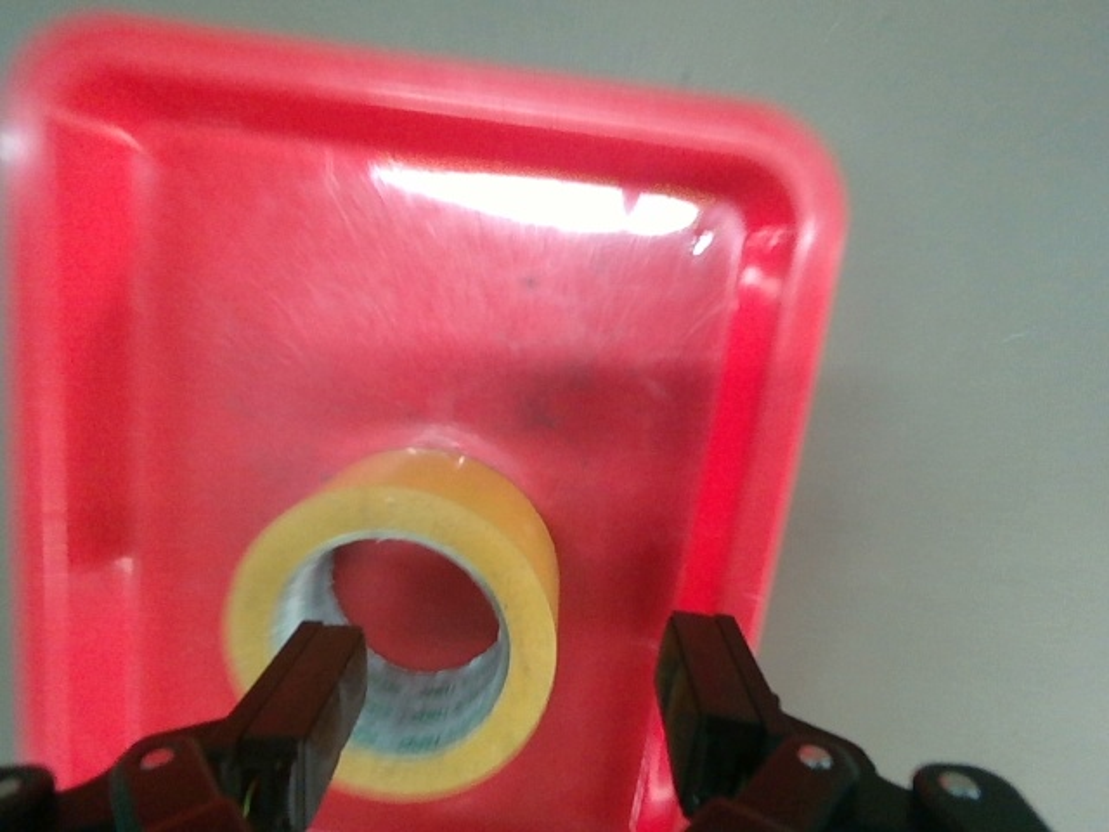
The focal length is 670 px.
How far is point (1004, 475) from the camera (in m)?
0.25
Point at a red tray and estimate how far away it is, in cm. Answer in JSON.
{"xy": [302, 259], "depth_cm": 24.0}
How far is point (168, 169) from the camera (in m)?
0.24
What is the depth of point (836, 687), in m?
0.27
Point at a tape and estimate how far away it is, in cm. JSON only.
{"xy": [437, 732], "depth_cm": 23.9}
